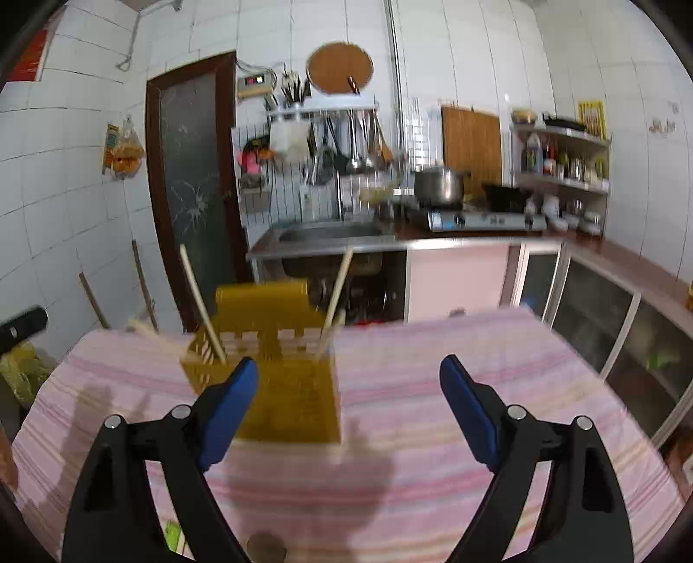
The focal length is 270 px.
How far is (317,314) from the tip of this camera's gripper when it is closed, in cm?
16.2

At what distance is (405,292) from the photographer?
109.6cm

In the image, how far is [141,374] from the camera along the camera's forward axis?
0.344 m

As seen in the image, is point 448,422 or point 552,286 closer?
point 448,422

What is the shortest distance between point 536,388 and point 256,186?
4.366ft

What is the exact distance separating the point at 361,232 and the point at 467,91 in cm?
119.9

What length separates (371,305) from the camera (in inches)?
57.39

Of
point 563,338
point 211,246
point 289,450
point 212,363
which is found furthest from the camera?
point 211,246

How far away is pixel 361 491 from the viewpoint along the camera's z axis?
205 millimetres

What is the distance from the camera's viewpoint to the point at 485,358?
0.362m

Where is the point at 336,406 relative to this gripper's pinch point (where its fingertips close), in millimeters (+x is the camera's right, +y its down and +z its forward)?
(-12, 82, 114)

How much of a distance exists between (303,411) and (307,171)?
4.359 ft

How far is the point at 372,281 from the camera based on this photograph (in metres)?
1.395

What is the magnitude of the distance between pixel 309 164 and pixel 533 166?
4.558ft

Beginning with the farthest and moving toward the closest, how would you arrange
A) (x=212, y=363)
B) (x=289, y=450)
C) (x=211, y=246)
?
(x=211, y=246), (x=289, y=450), (x=212, y=363)

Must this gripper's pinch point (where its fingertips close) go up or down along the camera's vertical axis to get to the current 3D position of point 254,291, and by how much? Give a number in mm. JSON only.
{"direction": "up", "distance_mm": 29}

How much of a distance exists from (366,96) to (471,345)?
4.586ft

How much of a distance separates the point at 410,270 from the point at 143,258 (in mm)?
1746

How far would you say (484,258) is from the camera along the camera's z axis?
1.111m

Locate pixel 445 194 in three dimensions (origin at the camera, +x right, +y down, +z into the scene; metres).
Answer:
(0.436, -0.401, 1.083)

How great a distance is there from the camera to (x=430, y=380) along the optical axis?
34.1 centimetres

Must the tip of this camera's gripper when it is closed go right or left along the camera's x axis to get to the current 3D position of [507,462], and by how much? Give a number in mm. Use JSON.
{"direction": "right", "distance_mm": 41}

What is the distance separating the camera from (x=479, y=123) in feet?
4.233

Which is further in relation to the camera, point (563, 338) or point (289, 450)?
point (563, 338)

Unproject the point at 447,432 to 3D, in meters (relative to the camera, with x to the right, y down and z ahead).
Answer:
(0.116, 0.171, 0.260)

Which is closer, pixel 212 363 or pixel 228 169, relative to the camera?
pixel 212 363

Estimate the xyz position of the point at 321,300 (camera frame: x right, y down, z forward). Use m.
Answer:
(-0.144, 0.084, 1.472)
